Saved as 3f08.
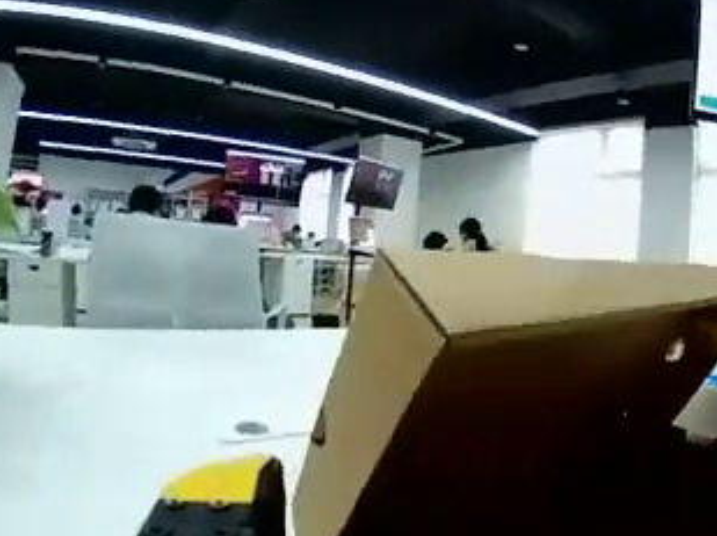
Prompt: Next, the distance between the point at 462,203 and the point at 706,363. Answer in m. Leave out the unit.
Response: 5.89

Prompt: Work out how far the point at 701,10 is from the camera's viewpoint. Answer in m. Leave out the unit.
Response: 0.65

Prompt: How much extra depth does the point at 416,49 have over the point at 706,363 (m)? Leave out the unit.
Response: 3.67

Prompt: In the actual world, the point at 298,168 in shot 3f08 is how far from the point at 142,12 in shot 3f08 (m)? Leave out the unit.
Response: 1.86

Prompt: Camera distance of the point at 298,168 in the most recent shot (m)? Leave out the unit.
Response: 3.72

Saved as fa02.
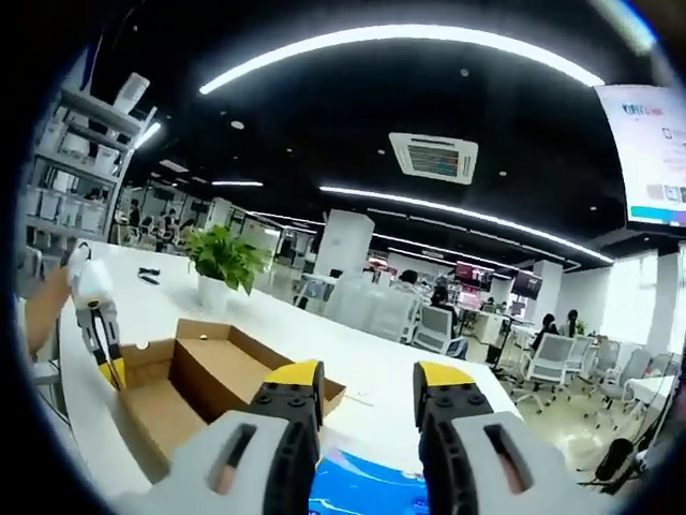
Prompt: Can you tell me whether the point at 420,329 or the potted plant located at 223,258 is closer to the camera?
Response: potted plant located at 223,258

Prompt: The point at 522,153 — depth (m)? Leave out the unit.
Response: 1.81

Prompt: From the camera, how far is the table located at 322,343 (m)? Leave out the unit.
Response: 0.80

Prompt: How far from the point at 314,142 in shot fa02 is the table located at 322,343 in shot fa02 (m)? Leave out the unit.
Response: 2.97

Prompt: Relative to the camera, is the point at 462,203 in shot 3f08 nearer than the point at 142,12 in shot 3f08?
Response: no

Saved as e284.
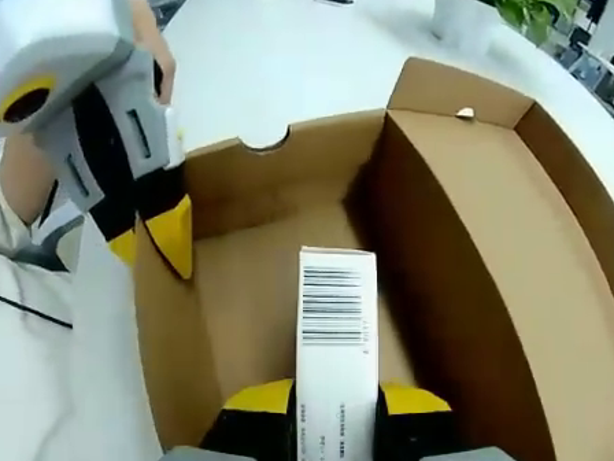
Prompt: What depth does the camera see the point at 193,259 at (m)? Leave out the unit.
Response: 0.22

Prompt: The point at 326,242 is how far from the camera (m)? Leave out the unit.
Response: 0.22

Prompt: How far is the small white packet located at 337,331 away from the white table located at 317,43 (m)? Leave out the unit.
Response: 0.50

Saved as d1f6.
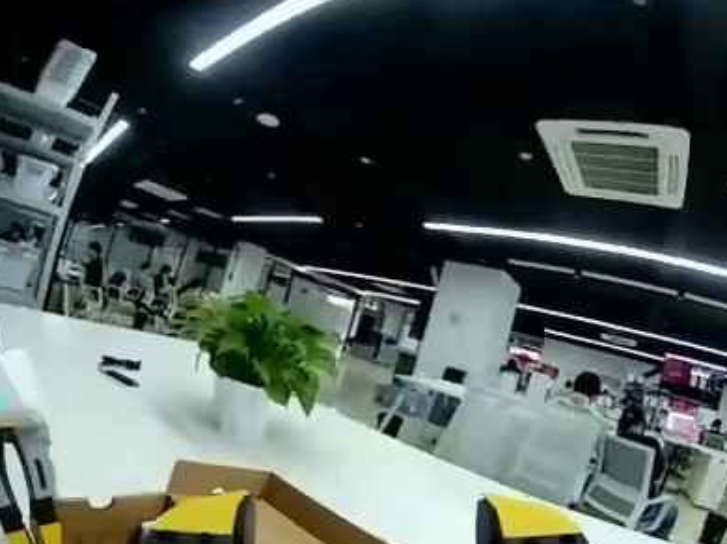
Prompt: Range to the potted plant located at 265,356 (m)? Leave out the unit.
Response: 0.79

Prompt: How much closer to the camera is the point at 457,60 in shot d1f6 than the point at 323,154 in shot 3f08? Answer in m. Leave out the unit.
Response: 3.86

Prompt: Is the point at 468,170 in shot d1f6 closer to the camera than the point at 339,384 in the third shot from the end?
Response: no

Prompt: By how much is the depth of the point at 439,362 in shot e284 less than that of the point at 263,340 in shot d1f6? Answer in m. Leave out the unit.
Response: 0.65

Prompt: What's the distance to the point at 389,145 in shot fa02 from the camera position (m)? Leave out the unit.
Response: 2.60

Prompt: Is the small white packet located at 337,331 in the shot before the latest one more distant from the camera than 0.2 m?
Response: no

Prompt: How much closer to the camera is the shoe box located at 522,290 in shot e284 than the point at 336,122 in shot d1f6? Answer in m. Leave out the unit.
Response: 3.03

